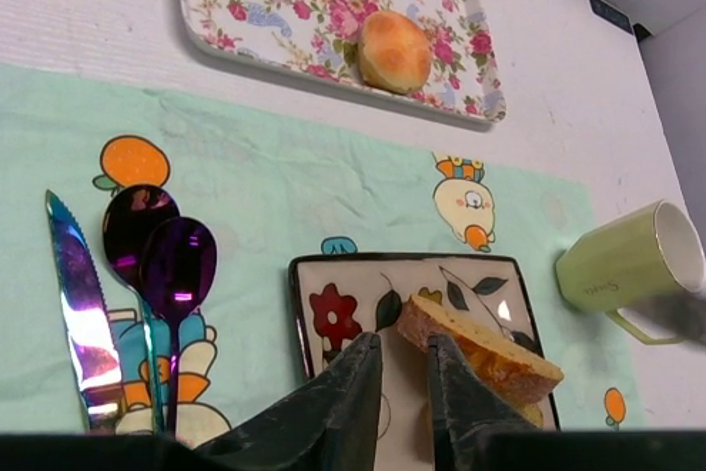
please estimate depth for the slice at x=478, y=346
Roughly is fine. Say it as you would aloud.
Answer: Three hundred forty-three millimetres
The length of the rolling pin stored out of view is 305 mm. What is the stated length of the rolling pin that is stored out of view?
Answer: The stated length of the rolling pin is 305 mm.
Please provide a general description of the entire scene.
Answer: A dark two-fingered gripper reaches over a floral-patterned rectangular plate holding sliced bread. To the left lie a knife and two spoons with a shiny, multicoloured finish, and to the right is a light green mug tipped at an angle in the view. A round bread roll rests on a flower-patterned tray at the top, and a printed pale green cloth covers much of the white table.
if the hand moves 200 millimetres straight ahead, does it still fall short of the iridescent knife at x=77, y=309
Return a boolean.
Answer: False
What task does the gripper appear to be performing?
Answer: The gripper appears to be picking up or placing a slice of bread at a rectangular plate.
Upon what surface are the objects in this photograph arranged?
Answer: The objects are arranged on a white table partly covered by a pale green cloth with cartoon and orange-fruit designs.
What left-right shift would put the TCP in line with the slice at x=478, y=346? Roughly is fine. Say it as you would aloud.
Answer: Right by thirty-eight millimetres
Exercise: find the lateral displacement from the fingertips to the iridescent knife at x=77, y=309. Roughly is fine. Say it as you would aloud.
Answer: Left by one hundred sixty-six millimetres
